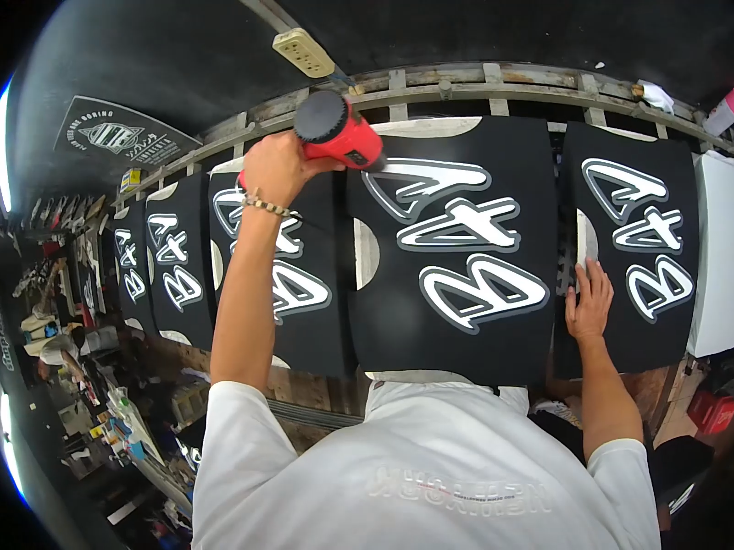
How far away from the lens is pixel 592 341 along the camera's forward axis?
38.5cm

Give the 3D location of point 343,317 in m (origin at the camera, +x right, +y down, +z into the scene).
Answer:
(-0.053, 0.092, 0.616)

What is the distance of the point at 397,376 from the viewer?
1.930ft

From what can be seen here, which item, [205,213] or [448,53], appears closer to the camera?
[448,53]

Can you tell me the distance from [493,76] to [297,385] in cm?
170.7

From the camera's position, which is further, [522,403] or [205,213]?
[205,213]

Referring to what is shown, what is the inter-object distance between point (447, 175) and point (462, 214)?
0.260ft

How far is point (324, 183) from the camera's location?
0.579m

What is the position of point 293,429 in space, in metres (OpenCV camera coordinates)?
(-0.531, 1.059, 1.695)

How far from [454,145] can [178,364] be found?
2.881m

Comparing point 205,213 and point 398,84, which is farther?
point 205,213

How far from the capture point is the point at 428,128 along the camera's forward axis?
501 mm

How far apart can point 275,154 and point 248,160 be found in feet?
0.156

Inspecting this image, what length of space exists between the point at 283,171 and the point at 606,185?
0.583m

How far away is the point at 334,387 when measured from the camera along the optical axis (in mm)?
1519

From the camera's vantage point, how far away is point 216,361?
0.319 meters

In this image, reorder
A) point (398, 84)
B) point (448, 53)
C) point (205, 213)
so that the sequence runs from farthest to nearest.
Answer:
1. point (205, 213)
2. point (398, 84)
3. point (448, 53)

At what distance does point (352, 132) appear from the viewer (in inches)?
12.45

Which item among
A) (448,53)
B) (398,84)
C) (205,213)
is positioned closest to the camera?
(448,53)

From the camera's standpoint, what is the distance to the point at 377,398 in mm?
559

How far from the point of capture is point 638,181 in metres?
0.365

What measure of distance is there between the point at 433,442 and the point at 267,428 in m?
0.198

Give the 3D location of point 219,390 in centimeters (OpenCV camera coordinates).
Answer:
(-17.6, 13.4, 27.9)
